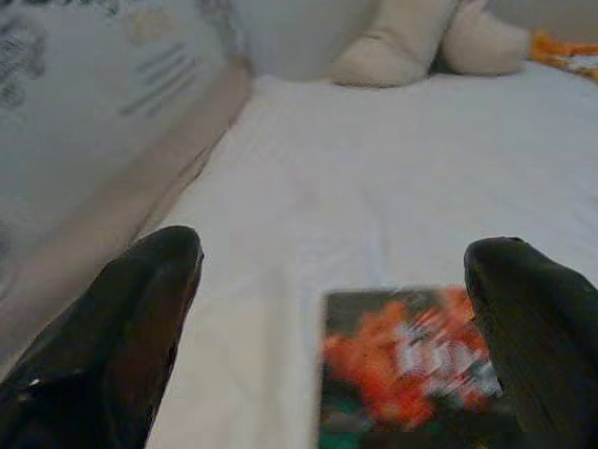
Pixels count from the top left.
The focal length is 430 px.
> How far is the spot at pixel x=354, y=262 from me, looking through this camera?
[A] 18.8 cm [B] 27.7 cm [C] 40.8 cm
C
> nearer the camera? the spot at pixel x=162, y=198 or the spot at pixel x=490, y=215
[A] the spot at pixel x=490, y=215 [B] the spot at pixel x=162, y=198
A
> Could you estimate how far the spot at pixel x=171, y=266 is from the camera?
[A] 4.1 cm [B] 8.3 cm [C] 2.1 cm [D] 1.0 cm
B
> closest to cam between the spot at pixel x=285, y=106 and the spot at pixel x=76, y=90?
[A] the spot at pixel x=76, y=90 [B] the spot at pixel x=285, y=106
A
> Looking at this photo, what's the depth of the spot at pixel x=413, y=410?
[A] 76.3 cm [B] 24.6 cm [C] 14.0 cm [D] 43.3 cm
B
> How long would a straight line from the spot at pixel x=76, y=90 to the spot at pixel x=285, y=106 be?
[A] 11.2 cm [B] 18.7 cm [C] 31.3 cm [D] 52.4 cm
D
> Kindly provide the distance between the spot at pixel x=490, y=215 and the spot at pixel x=162, y=198.
[A] 191.4 cm [B] 414.6 cm [C] 88.3 cm [D] 40.8 cm
D
> Find the real distance, not the image one, between the spot at pixel x=413, y=410 and the spot at pixel x=171, y=266.
[A] 21.1 cm [B] 10.2 cm
A
